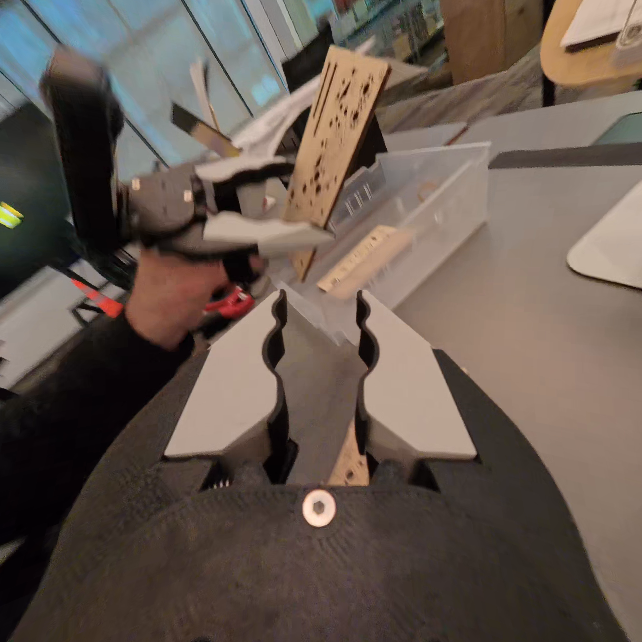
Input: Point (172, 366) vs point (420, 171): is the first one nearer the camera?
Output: yes
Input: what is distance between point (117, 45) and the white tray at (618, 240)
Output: Best guess: 537.8 cm.
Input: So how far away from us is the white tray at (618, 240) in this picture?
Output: Roughly 27.3 cm from the viewpoint.
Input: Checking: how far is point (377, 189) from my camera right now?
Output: Somewhere near 50.5 cm.
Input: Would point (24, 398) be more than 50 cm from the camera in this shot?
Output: no
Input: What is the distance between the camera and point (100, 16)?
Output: The depth is 323.8 cm.
